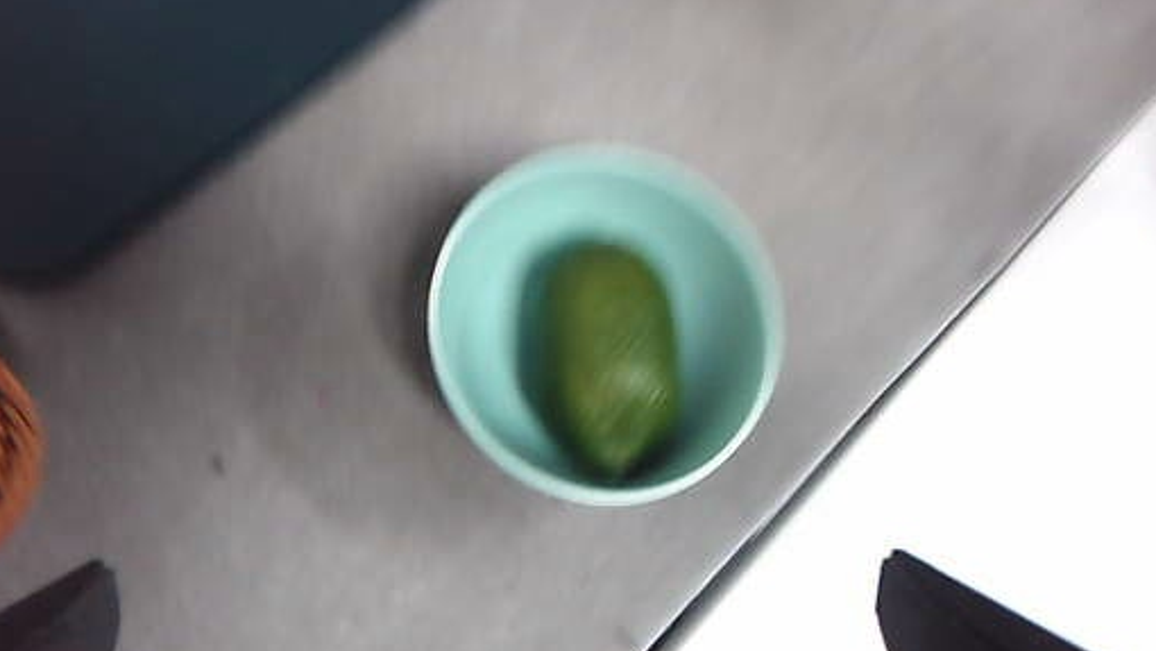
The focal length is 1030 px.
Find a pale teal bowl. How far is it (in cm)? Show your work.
Location: (572, 193)
Opposite edges: (476, 197), (730, 452)
Apparent span = sqrt((730 - 476)^2 + (452 - 197)^2) = 360 px
Actual span: about 12.0 cm
Depth = focal length * actual span / apparent span = 1030 * 12.0 / 360 = 34.3 cm
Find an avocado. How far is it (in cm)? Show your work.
Location: (613, 386)
Opposite edges: (545, 361), (676, 361)
Apparent span = 676 - 545 = 131 px
Actual span: about 4.4 cm
Depth = focal length * actual span / apparent span = 1030 * 4.4 / 131 = 34.6 cm
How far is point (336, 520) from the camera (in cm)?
36.2
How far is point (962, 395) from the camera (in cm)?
40.9
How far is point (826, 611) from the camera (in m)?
0.380
